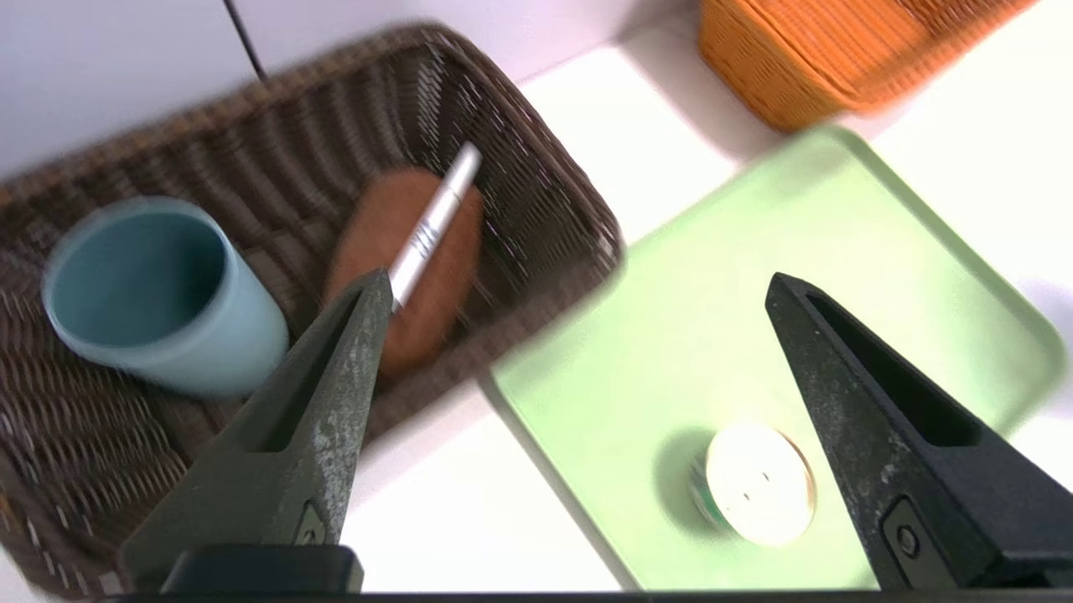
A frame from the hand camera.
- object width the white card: white card not visible
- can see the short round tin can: YES
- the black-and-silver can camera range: no black-and-silver can in this image
